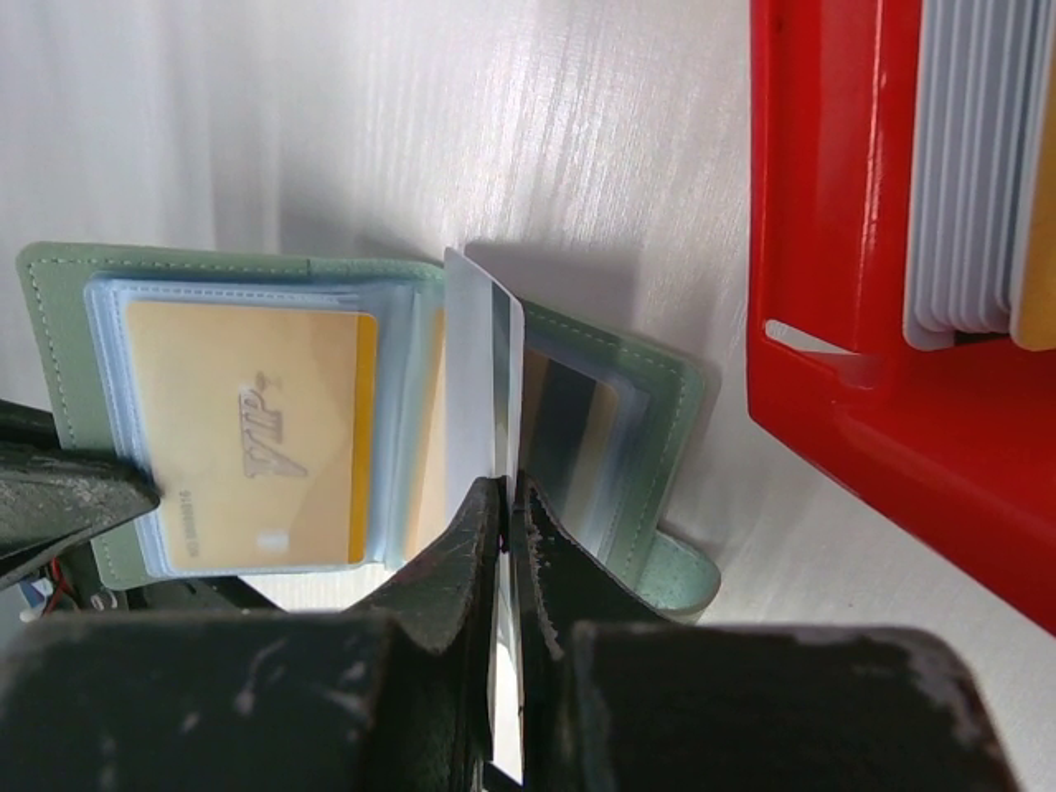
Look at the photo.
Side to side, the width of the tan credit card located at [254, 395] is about 5.7 cm.
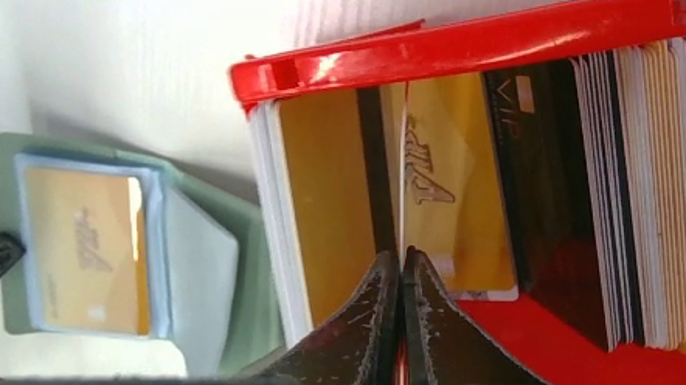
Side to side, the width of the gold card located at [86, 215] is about 5.4 cm.
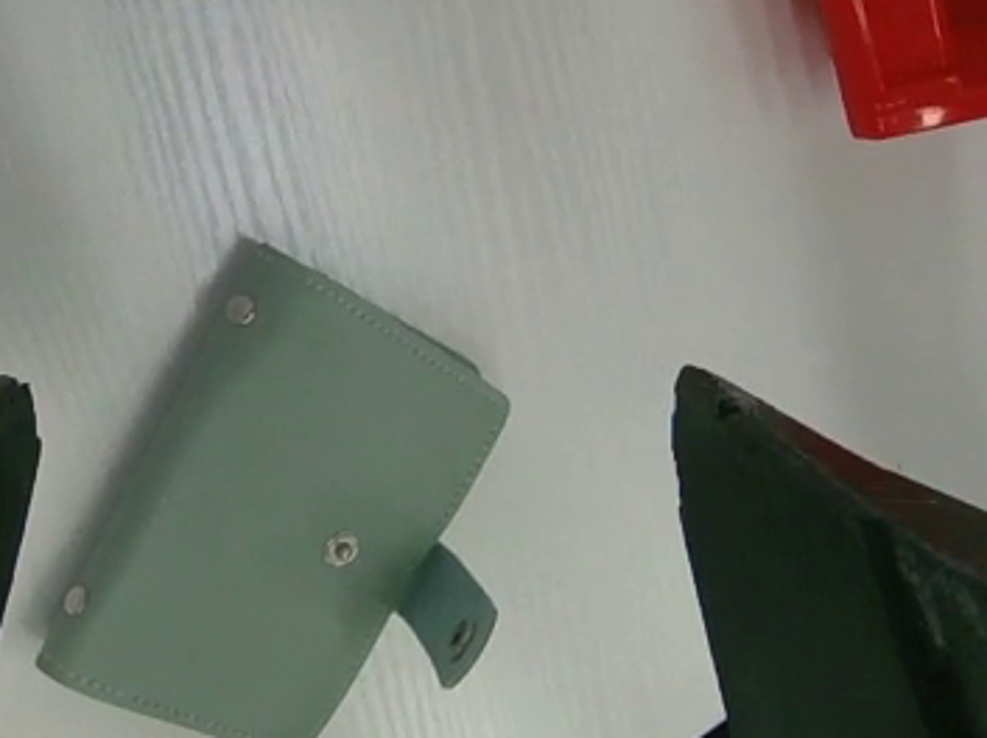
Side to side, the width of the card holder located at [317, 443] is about 9.0 cm.
